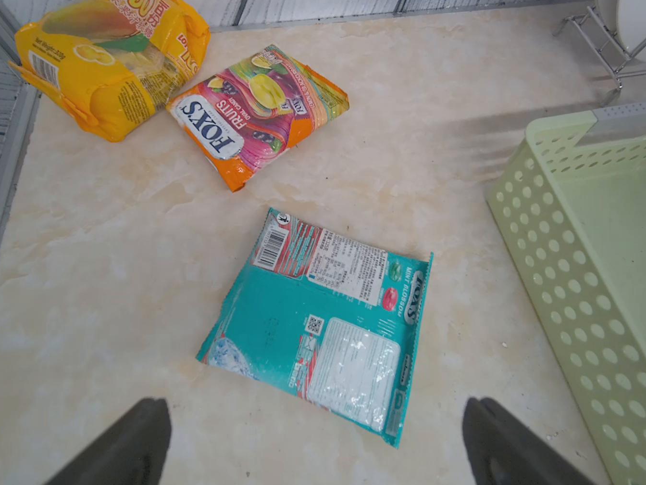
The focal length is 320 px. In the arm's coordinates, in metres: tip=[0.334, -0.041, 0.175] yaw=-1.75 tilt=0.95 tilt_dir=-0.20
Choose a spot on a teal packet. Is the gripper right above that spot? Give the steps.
Teal packet: pixel (314, 323)
Going straight down, the gripper lands at: (302, 406)
Error right in the picture ≈ 0.009 m
Error up in the picture ≈ 0.053 m
Picture right, in the arm's axes = (cos(yaw), sin(yaw)) = (cos(-1.75), sin(-1.75)) = (-0.178, -0.984)
Picture up, in the arm's axes = (-sin(yaw), cos(yaw)) = (0.984, -0.178)
Move = error right · picture right + error up · picture up = 0.009 · (-0.178, -0.984) + 0.053 · (0.984, -0.178) = (0.051, -0.018) m
Target = tip + move = (0.334, -0.041) + (0.051, -0.018) = (0.385, -0.059) m
Length of the move = √(0.051² + (-0.018)²) = 0.054 m
Lined up (within 0.02 m)? 0.054 ≥ 0.02, so no
